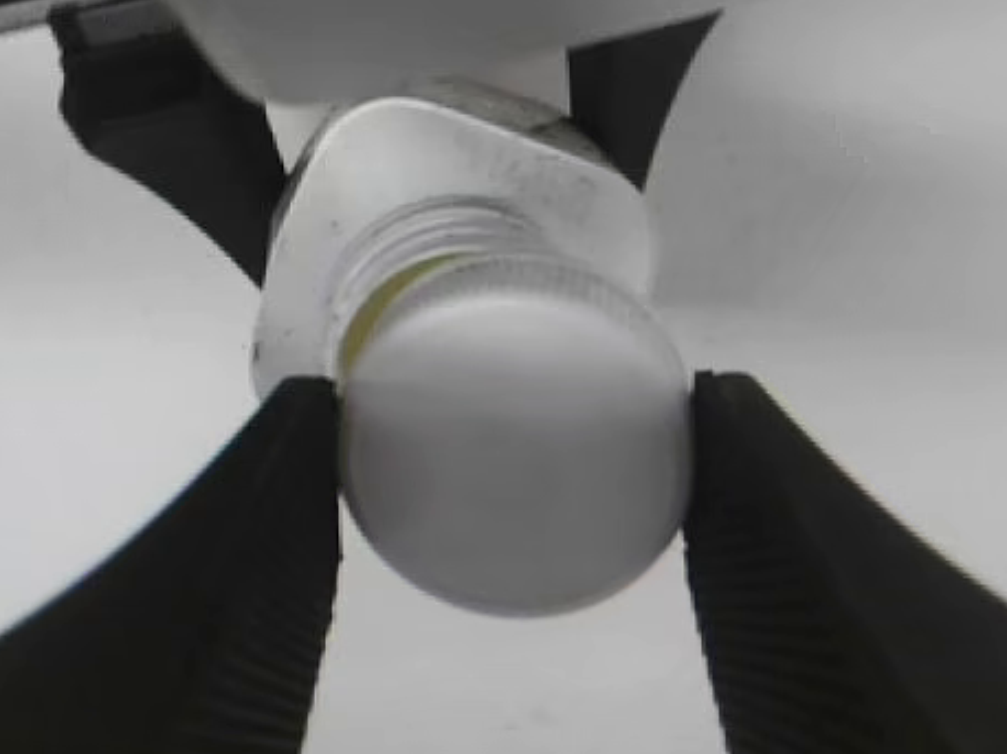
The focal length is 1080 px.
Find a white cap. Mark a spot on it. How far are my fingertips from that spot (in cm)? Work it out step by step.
Where the fingertips would meet: pixel (518, 458), depth ≈ 12.1 cm
White cap: pixel (515, 394), depth ≈ 11.6 cm
Forward = object depth − fingertip depth = 11.6 − 12.1 = -0.5 cm
Right of the fingertips ≈ 0.0 cm
Down from the fingertips ≈ -0.8 cm
Total distance = √(forward² + right² + down²) = √((-0.5)² + 0.0² + (-0.8)²) = 0.9 cm
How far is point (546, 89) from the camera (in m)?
0.26
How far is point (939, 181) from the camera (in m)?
0.29
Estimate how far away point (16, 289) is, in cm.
26.1
